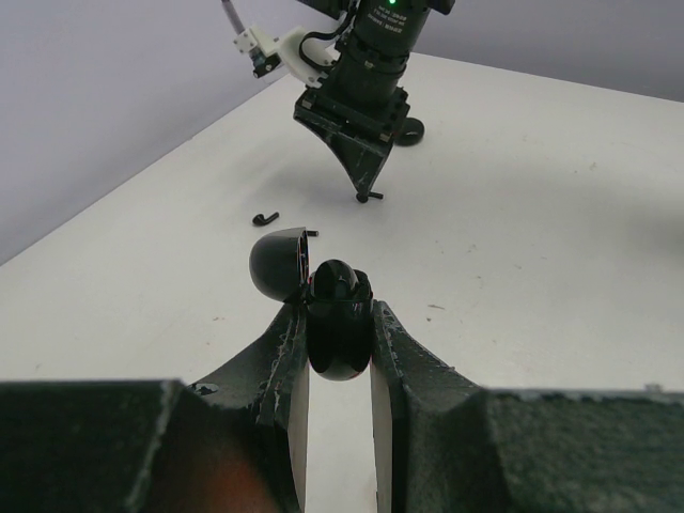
**Question:** Please determine whether the spot at pixel x=436, y=310 is closer to the camera than the spot at pixel x=655, y=36. Yes or no?
**Answer:** Yes.

**Question:** Identify the one closer to the camera: the spot at pixel x=170, y=100 or the spot at pixel x=361, y=416.
**Answer:** The spot at pixel x=361, y=416.

**Question:** Work out how far the spot at pixel x=26, y=145 is from the camera's viewpoint. No need to be exact.
**Answer:** 20 inches.

